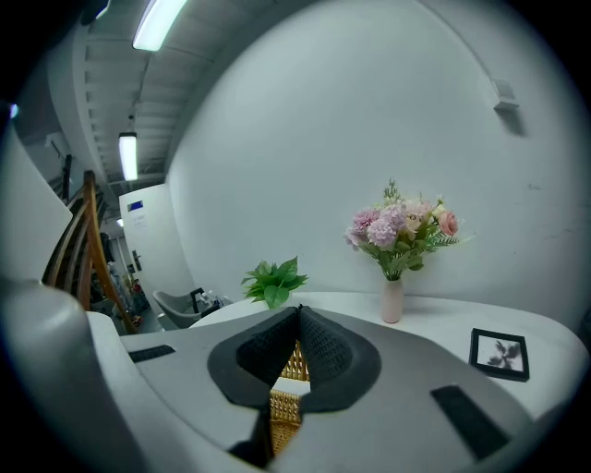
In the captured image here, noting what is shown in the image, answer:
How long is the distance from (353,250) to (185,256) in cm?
251.9

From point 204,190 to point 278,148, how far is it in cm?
79.2

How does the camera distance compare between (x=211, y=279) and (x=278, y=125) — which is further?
(x=211, y=279)

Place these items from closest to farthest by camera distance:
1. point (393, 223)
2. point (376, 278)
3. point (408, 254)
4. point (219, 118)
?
1. point (393, 223)
2. point (408, 254)
3. point (376, 278)
4. point (219, 118)

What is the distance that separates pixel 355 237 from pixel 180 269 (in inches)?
106.14

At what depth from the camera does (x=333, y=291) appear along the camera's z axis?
0.530m

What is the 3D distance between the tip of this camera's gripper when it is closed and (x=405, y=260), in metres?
0.286

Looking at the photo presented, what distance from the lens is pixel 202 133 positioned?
0.831 m

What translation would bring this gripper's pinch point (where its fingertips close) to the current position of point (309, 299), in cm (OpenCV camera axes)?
(5.0, 18.2, 39.9)

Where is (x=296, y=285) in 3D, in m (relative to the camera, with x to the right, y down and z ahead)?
(-0.005, 0.139, 0.402)

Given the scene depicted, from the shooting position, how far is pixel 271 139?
521 mm

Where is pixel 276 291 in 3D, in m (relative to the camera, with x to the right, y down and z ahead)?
(-0.058, 0.141, 0.354)

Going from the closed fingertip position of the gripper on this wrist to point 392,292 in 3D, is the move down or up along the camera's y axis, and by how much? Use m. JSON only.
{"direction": "down", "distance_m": 0.081}

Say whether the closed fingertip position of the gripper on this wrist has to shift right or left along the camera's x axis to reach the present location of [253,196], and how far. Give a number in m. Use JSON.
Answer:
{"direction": "left", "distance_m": 0.214}

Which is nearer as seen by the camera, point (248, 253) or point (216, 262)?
point (248, 253)

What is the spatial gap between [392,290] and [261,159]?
0.685 meters

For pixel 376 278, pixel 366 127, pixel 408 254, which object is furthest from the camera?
pixel 376 278

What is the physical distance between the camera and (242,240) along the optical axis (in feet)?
2.602

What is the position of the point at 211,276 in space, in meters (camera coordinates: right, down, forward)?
(-0.911, 0.402, 1.294)

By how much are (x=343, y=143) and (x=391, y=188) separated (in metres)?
0.208

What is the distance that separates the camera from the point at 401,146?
11.80 inches

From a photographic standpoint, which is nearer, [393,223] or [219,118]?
[393,223]

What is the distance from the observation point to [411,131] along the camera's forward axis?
0.270 m

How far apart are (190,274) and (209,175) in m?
1.921

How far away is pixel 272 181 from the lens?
1.864 feet

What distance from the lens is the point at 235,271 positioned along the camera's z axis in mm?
938

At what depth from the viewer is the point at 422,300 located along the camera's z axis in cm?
33.3
